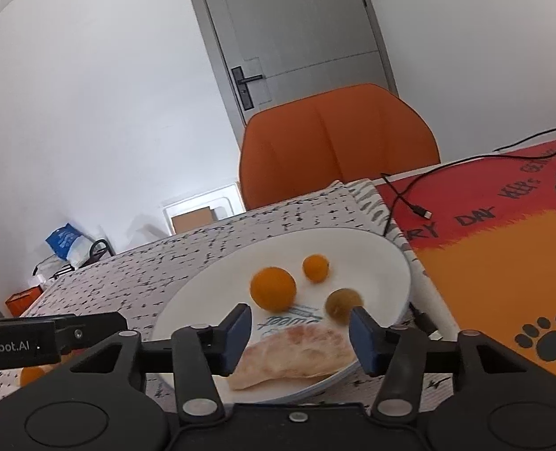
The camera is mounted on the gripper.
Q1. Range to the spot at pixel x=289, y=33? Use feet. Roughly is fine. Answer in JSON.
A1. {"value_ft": 5}

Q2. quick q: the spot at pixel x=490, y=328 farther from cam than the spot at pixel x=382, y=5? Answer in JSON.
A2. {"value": false}

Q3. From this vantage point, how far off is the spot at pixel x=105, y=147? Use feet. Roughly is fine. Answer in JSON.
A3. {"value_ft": 6}

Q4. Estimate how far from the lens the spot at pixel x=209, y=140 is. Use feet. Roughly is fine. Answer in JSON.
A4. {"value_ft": 6}

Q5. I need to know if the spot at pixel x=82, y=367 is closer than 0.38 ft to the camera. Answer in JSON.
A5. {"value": true}

